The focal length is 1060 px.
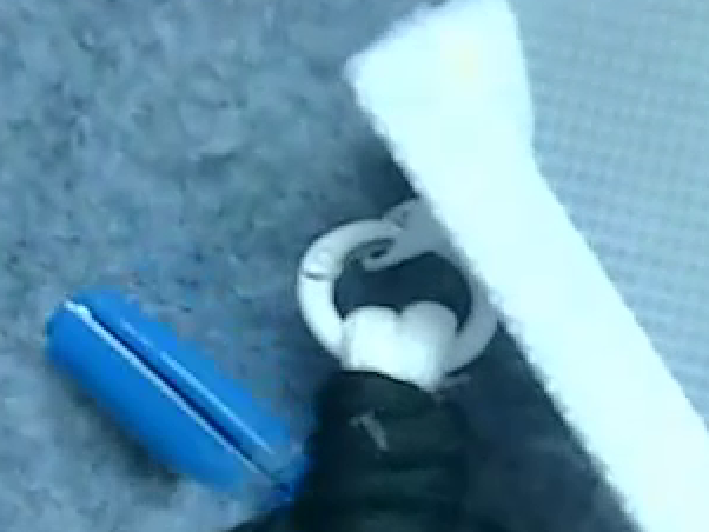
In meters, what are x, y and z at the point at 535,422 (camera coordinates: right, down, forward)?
(0.022, 0.019, 0.129)

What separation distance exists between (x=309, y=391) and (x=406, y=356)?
20 mm

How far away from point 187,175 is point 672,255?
0.062 meters

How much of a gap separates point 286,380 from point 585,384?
0.042 m

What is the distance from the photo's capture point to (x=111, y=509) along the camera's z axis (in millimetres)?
139

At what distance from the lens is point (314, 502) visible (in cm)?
11.6

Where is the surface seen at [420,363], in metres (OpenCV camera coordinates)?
(0.008, 0.011, 0.121)

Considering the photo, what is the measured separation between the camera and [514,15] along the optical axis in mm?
130

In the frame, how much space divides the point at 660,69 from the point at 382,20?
3.5 cm

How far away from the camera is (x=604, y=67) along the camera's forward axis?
12.8 cm

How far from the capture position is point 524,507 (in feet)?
0.423

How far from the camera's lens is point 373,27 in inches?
5.30

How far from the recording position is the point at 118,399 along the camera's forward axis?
132 millimetres

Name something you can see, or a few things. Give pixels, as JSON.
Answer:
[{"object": "ring", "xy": [396, 281]}, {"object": "black pull cord", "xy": [382, 504]}]

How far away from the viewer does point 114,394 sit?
5.21 inches
